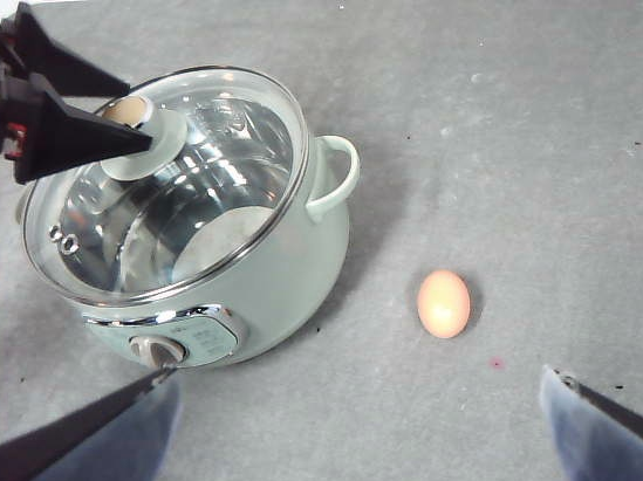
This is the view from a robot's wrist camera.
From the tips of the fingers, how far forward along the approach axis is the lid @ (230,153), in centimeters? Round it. 37 centimeters
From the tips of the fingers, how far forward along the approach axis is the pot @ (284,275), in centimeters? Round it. 26 centimeters
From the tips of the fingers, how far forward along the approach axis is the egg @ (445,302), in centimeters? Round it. 27 centimeters
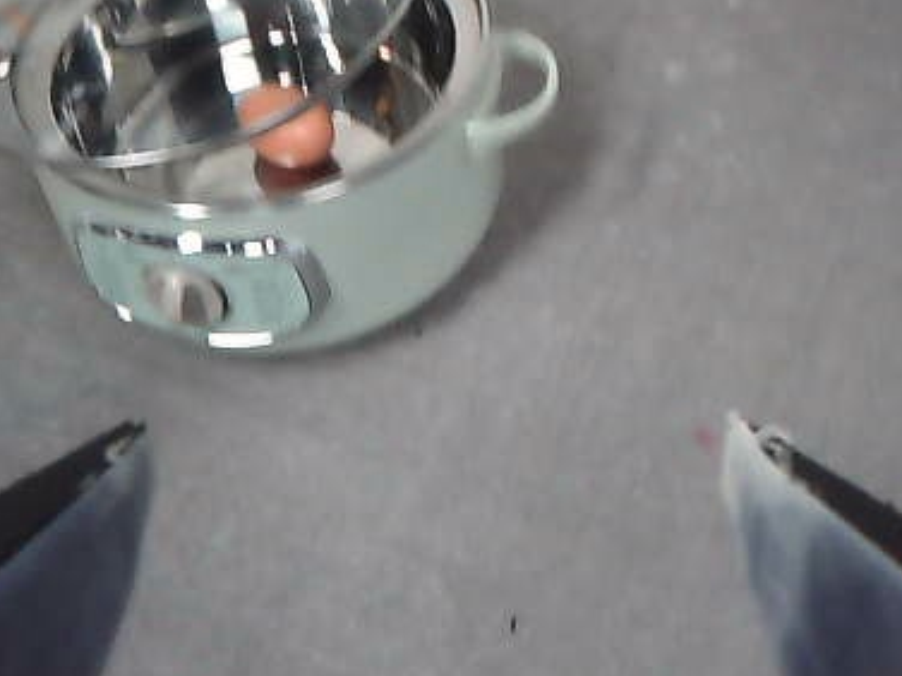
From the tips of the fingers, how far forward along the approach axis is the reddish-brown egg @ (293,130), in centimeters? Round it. 41 centimeters
